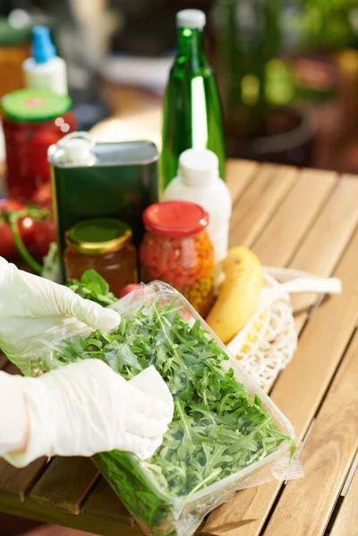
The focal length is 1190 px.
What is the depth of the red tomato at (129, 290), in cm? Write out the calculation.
Opposite edges: (119, 295), (140, 284)
Physical size ≈ 2.4 cm
Apparent size = √((140 - 119)² + (295 - 284)²) = 24 px
Distance from the camera = focal length · physical size / apparent size = 1190 · 2.4 / 24 = 119.0 cm
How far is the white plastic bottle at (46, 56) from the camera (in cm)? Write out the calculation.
Opposite edges: (45, 26), (45, 89)
Physical size ≈ 7.8 cm
Apparent size = 89 - 26 = 63 px
Distance from the camera = focal length · physical size / apparent size = 1190 · 7.8 / 63 = 147.3 cm
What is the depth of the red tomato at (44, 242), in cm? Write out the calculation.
Opposite edges: (46, 219), (41, 260)
Physical size ≈ 4.8 cm
Apparent size = √((46 - 41)² + (260 - 219)²) = 41 px
Distance from the camera = focal length · physical size / apparent size = 1190 · 4.8 / 41 = 139.3 cm
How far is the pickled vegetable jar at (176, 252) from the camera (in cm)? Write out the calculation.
Opposite edges: (200, 205), (200, 314)
Physical size ≈ 10.9 cm
Apparent size = 314 - 205 = 109 px
Distance from the camera = focal length · physical size / apparent size = 1190 · 10.9 / 109 = 119.0 cm
